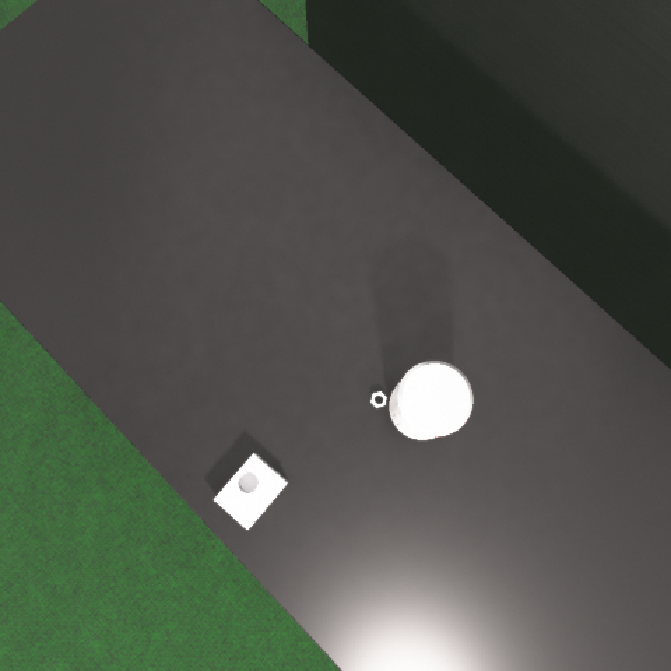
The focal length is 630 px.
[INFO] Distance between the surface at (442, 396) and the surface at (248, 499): 0.239 m
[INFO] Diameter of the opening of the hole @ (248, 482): 0.023 m
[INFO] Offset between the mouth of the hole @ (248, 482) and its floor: 0.021 m
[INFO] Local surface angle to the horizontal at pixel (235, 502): 0 deg
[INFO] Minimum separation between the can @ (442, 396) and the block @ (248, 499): 0.136 m
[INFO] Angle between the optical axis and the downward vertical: 11 deg
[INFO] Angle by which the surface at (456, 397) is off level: 0 deg
